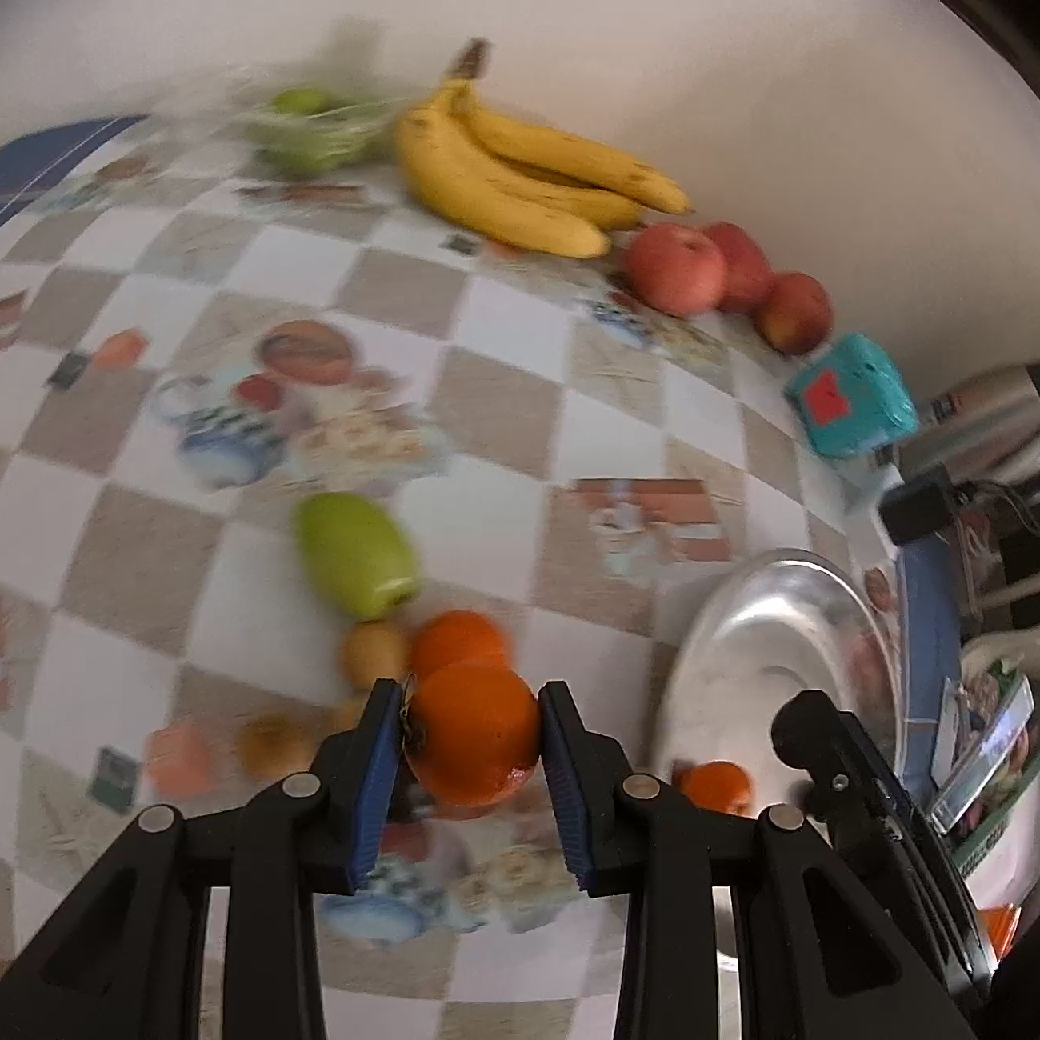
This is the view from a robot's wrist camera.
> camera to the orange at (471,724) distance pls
The camera is 9.9 centimetres from the orange at (471,724).
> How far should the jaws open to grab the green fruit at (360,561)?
roughly 5.0 centimetres
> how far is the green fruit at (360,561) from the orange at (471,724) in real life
Best guess: 8.1 centimetres.
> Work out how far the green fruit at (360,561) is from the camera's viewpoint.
The depth is 16.4 centimetres.
